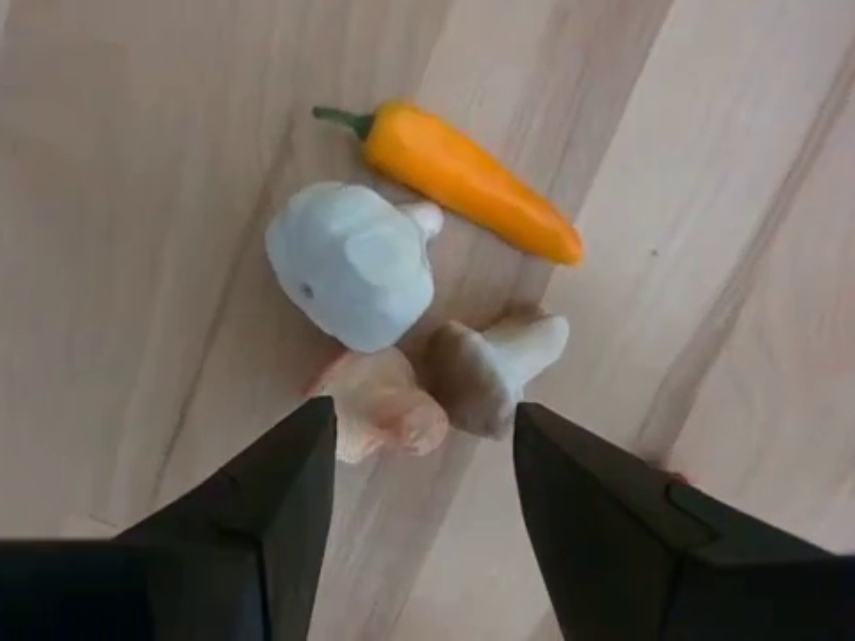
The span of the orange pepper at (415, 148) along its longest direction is 6 centimeters.
